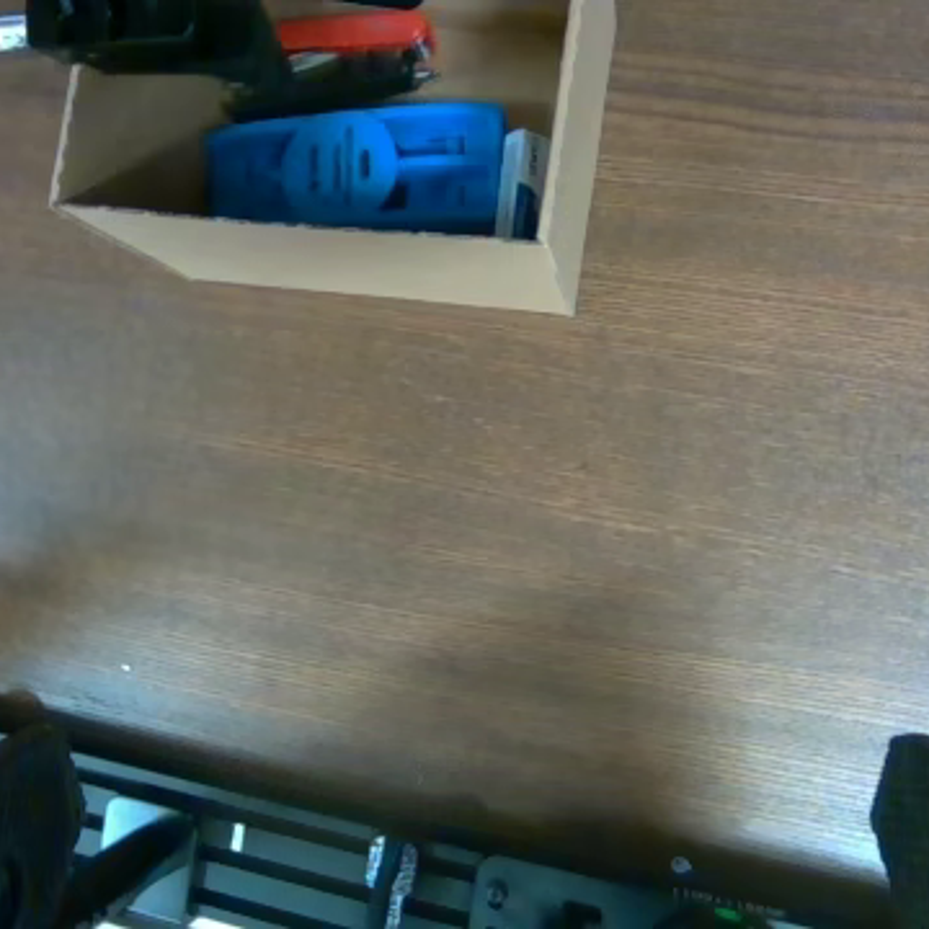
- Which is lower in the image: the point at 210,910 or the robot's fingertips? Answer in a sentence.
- The point at 210,910 is lower in the image.
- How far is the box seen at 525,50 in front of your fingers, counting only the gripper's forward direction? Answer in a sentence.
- Looking down the gripper's axis, the fingertips are behind the box seen at 525,50 by 14.1 inches.
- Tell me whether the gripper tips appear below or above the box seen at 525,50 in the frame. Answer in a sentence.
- The gripper tips appear below the box seen at 525,50 in the frame.
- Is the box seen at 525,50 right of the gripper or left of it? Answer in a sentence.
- With respect to the fingers, the box seen at 525,50 is located on the right.
